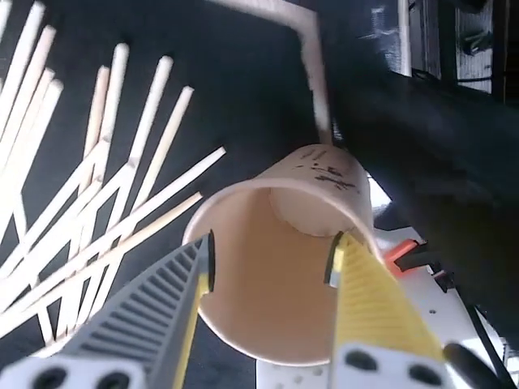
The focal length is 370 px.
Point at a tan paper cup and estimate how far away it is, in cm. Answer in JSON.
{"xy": [274, 222], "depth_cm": 22.2}
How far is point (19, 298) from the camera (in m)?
0.25
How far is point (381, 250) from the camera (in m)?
0.22
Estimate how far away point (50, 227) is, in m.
0.23
